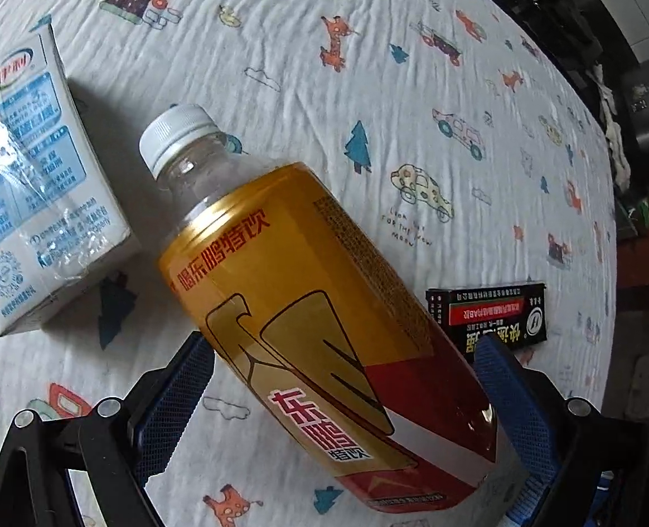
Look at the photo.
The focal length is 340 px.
The range from the camera to the surface at <88, 164> is 9 centimeters.
Seen from the camera, the surface at <506, 336> lies further off than the surface at <425, 353> by about 9 centimeters.
The depth of the surface at <606, 280> exceeds that of the surface at <220, 408> by 19 centimeters.
In this image, the depth of the surface at <408, 232> is roughly 19 centimeters.
